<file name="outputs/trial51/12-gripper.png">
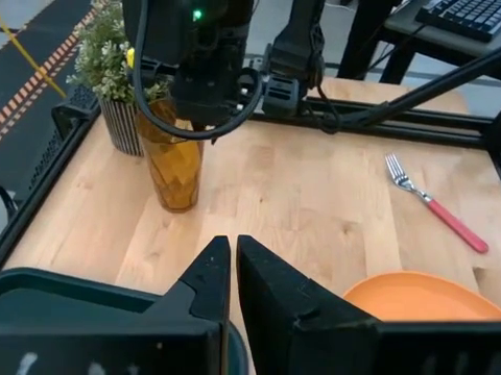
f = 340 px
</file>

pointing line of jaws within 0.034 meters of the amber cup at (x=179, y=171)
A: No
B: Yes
A
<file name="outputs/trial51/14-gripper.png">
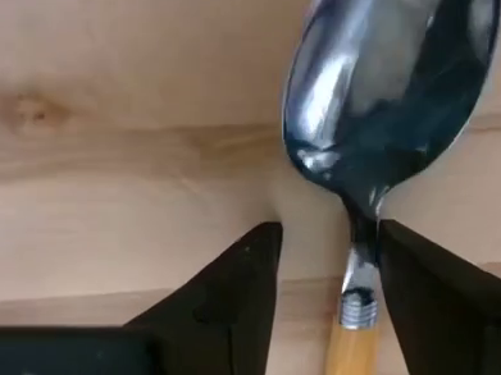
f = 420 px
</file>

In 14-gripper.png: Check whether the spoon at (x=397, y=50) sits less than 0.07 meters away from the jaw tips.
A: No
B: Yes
B
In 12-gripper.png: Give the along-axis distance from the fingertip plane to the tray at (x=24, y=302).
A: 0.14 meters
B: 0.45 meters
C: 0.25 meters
C
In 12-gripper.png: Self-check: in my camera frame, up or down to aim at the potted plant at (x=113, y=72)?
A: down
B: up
B
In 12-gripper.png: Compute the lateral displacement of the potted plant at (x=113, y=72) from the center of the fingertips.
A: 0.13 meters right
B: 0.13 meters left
B
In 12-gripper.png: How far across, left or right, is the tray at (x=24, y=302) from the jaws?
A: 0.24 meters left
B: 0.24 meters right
A
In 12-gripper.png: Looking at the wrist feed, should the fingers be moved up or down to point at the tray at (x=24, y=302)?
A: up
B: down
B
